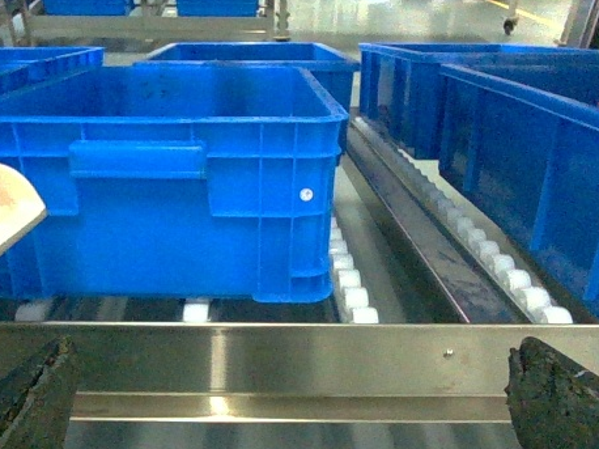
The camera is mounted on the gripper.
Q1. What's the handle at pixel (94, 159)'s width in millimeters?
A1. 27 millimeters

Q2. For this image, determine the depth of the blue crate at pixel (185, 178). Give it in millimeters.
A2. 394 millimeters

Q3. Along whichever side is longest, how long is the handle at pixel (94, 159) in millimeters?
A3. 102 millimeters

